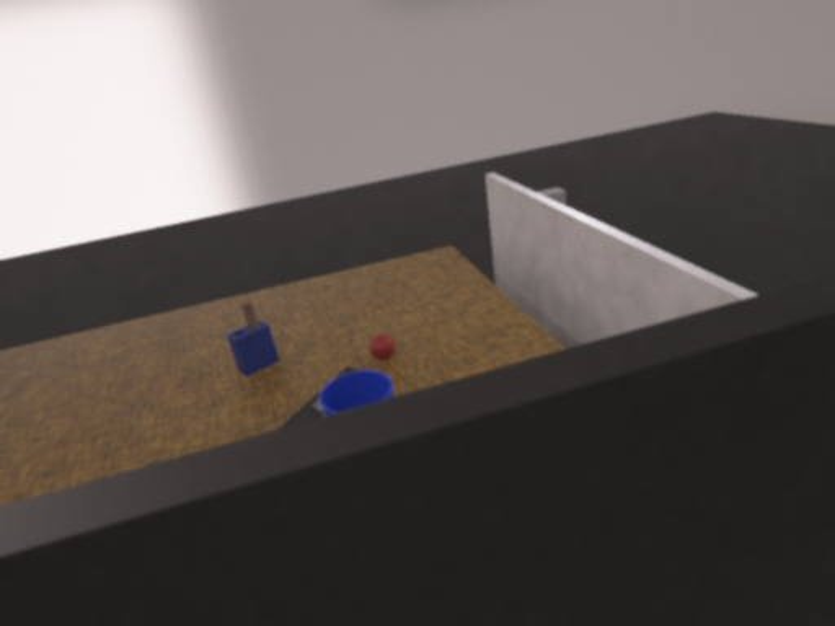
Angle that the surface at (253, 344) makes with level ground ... 90°
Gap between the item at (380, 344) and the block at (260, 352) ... 6.6 inches
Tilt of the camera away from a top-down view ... 64°
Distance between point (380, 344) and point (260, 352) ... 8.3 inches
